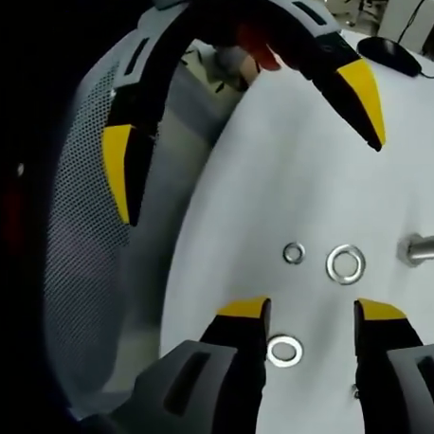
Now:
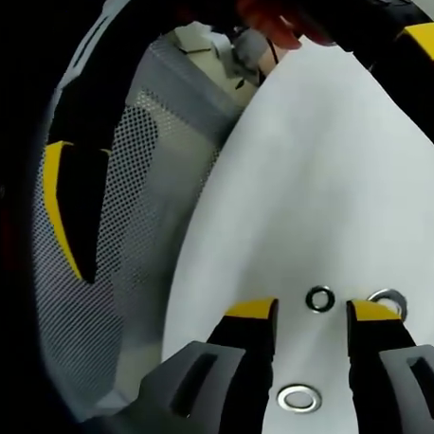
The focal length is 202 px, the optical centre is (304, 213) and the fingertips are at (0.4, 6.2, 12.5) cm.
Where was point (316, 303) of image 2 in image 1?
[290, 256]
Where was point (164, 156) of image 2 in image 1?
[165, 150]
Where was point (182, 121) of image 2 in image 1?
[178, 119]
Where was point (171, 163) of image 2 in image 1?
[171, 156]
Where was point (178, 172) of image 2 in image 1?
[176, 164]
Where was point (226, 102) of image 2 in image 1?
[214, 105]
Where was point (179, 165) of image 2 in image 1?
[177, 157]
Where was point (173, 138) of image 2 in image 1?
[171, 133]
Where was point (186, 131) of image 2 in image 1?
[181, 127]
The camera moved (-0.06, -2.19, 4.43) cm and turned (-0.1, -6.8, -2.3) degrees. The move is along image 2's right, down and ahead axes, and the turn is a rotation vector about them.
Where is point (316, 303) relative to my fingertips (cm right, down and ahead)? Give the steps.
In image 1: (290, 256)
Lens distortion: too large to triangulate
Depth by eye: about 12.4 cm
Right of the camera: about 0.8 cm
Down from the camera: about 6.0 cm
Offset = (right, down, depth) - fingertips = (0.8, 6.0, 12.4) - (0.4, 6.2, 12.5) = (0.4, -0.2, -0.1) cm
Between the fingers? yes
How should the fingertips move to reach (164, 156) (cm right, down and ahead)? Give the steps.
In image 1: (165, 150)
Lens distortion: too large to triangulate
Depth by eye: about 13.5 cm
Right of the camera: about -11.8 cm
Down from the camera: about -4.8 cm
Offset = (right, down, depth) - fingertips = (-11.8, -4.8, 13.5) - (0.4, 6.2, 12.5) = (-12.2, -11.0, 1.0) cm
Between the fingers? no
